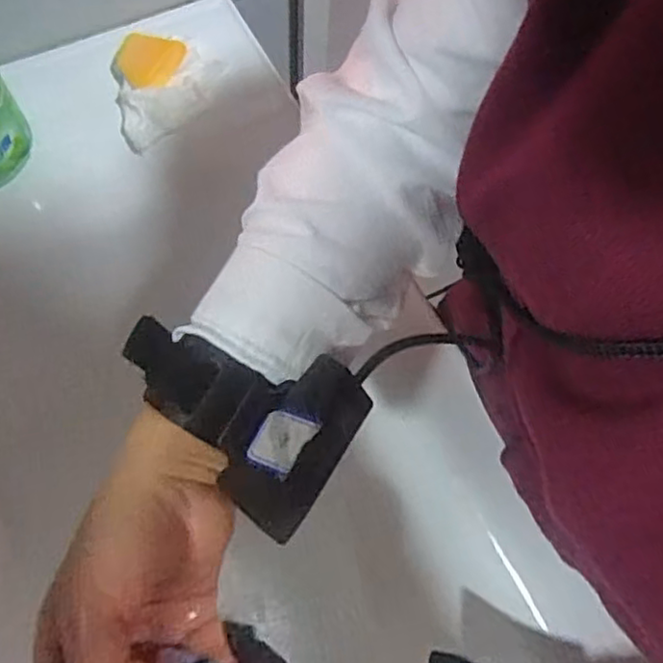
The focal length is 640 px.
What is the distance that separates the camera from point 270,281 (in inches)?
11.34

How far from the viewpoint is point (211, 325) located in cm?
28.5

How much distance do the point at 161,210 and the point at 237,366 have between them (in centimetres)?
26.2

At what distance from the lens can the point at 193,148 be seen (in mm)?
484

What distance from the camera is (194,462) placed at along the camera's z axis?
0.286 meters

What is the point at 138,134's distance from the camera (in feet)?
1.572

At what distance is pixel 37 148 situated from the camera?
465 millimetres

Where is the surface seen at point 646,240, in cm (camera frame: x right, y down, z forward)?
(9.1, -2.8, 18.4)

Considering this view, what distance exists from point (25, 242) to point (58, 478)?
171mm

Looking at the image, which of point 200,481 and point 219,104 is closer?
point 200,481

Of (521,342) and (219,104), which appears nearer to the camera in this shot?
(521,342)

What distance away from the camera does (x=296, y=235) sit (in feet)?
0.944

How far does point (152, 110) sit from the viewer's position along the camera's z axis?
47.7 centimetres

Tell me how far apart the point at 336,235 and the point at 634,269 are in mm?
134

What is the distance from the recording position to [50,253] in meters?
0.483

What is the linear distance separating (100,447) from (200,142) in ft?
0.785

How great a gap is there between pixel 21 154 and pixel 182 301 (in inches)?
6.49

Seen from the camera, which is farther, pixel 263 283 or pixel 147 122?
pixel 147 122

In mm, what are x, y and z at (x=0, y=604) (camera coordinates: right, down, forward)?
(-204, 159, 437)

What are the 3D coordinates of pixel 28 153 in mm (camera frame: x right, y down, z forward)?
(-226, -136, 457)

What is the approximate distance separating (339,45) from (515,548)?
512 millimetres
